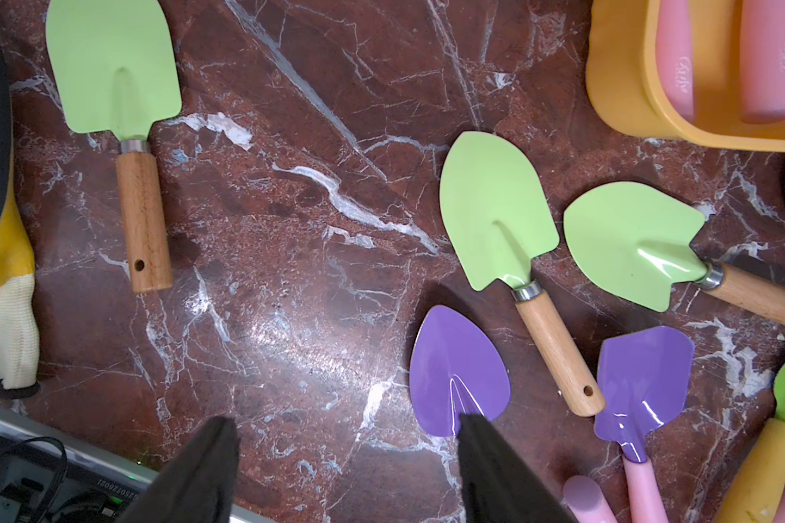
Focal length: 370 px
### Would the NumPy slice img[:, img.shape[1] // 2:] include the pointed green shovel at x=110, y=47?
no

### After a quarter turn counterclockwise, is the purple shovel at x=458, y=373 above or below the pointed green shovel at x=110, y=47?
above

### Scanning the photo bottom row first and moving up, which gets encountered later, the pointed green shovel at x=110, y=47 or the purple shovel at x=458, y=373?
the pointed green shovel

